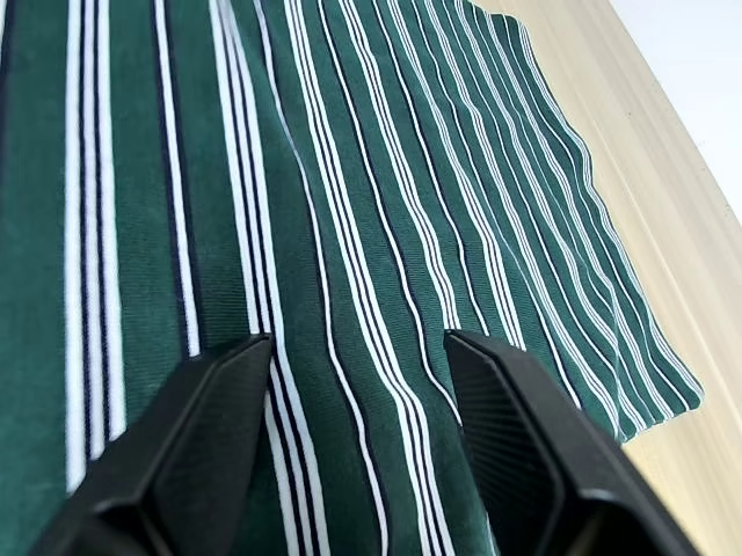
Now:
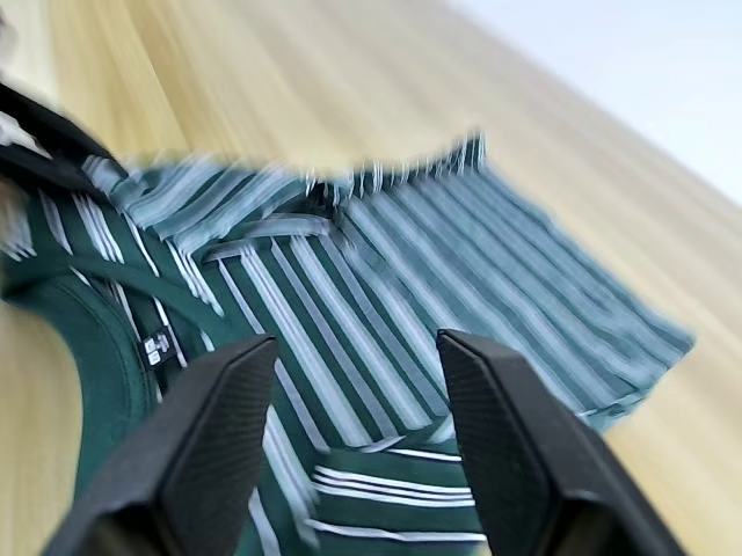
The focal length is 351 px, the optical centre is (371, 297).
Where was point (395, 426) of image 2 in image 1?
moved
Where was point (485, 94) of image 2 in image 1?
out of view
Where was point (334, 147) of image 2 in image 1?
out of view
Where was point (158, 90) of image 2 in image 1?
out of view
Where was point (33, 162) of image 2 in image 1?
out of view
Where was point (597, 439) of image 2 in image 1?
on the gripper
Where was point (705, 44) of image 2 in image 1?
out of view
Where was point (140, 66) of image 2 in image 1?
out of view
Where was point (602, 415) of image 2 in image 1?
hidden
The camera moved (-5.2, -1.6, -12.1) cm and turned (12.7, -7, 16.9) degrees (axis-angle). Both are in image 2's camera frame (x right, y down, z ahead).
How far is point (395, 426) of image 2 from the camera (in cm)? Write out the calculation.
Match in image 1: it moved, so can't triangulate
Depth by eye ≈ 19.9 cm
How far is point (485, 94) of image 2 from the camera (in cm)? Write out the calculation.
Match in image 1: out of view, so can't triangulate
Depth by eye ≈ 51.4 cm
